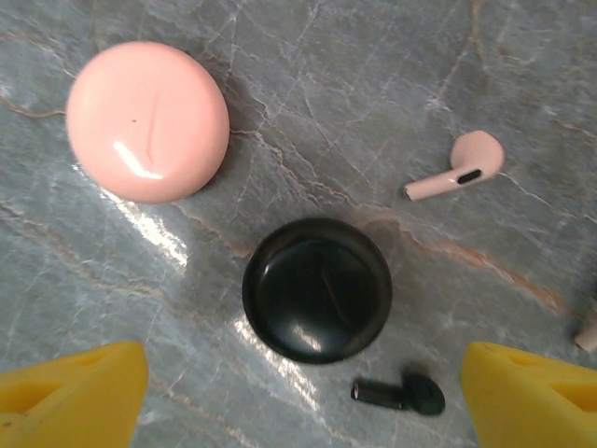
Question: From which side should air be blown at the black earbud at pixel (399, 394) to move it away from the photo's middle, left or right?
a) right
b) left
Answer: b

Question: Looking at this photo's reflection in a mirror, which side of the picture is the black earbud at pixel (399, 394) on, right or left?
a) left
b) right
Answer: a

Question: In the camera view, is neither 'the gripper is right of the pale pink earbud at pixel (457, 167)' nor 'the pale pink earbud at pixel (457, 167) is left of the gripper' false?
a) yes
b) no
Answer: b

